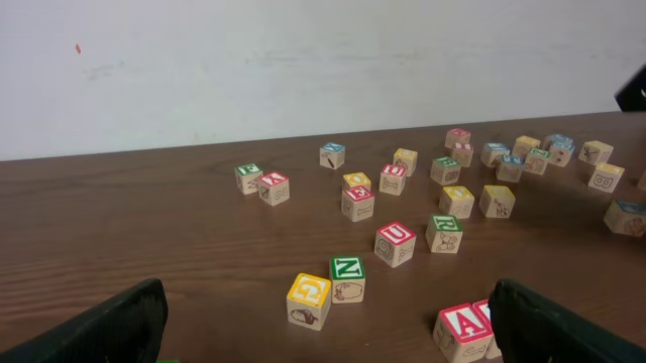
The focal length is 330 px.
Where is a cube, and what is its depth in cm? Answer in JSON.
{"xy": [308, 295], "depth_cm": 26.7}
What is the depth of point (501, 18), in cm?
61.1
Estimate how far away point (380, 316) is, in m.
0.29
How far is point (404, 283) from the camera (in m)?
0.32
